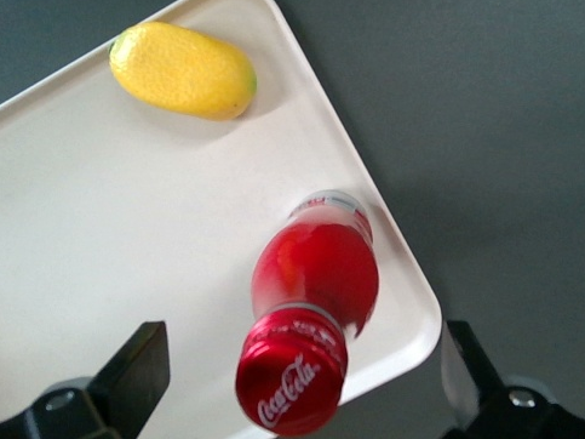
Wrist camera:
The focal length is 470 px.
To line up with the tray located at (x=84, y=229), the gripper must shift left.
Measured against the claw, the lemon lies left.
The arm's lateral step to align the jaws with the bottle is 6 mm to the right.
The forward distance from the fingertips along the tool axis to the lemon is 110 mm.
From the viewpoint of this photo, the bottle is 127 mm away.
